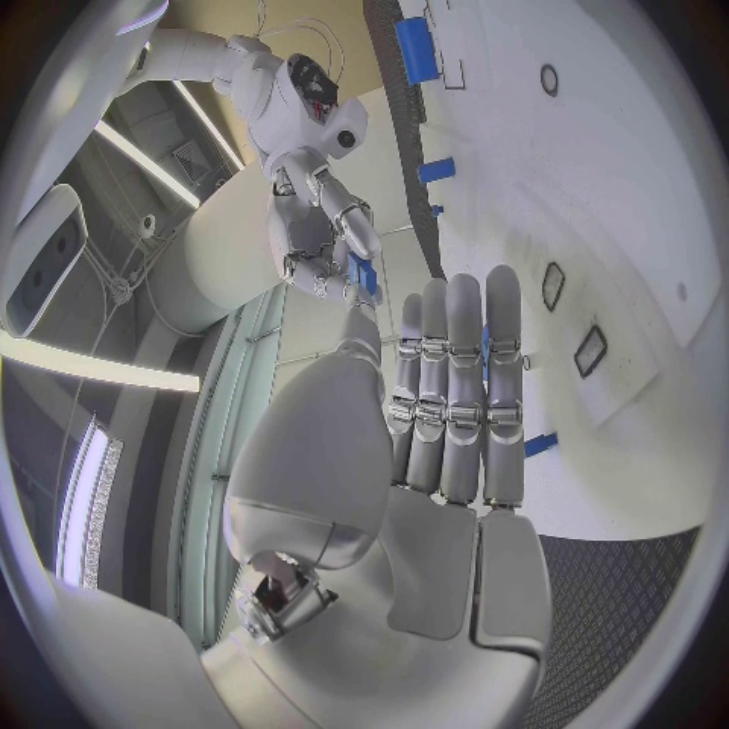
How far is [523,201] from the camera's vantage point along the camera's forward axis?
3.53 inches

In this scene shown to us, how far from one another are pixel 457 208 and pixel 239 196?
126.6 centimetres

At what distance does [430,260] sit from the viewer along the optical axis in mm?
436

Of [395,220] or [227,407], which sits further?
[227,407]

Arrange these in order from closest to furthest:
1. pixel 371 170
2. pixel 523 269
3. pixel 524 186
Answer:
pixel 524 186, pixel 523 269, pixel 371 170

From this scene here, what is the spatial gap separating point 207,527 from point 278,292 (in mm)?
2167

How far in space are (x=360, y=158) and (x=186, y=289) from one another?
4.797 feet

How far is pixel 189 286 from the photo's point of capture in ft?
3.840

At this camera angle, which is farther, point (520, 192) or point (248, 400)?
point (248, 400)

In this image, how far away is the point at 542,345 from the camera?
105 millimetres

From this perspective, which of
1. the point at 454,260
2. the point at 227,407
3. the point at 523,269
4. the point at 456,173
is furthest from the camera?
the point at 227,407

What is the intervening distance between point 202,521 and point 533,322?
238.3 cm

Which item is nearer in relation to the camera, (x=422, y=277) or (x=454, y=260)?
(x=454, y=260)

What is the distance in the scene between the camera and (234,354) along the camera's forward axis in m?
1.911

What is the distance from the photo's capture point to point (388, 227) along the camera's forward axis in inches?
50.70

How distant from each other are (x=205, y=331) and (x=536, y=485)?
2.388m

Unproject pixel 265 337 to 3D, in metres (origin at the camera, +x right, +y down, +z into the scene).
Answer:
(-1.090, -0.250, 2.042)

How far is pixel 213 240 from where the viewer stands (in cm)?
101.4

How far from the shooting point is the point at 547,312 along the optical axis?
0.304 ft

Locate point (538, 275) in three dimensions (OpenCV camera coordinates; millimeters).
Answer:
(104, -44, 94)

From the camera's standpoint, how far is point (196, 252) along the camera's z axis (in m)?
1.027

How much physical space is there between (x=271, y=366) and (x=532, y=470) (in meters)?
2.022

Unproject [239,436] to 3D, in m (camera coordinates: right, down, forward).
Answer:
(-1.207, 0.528, 1.692)
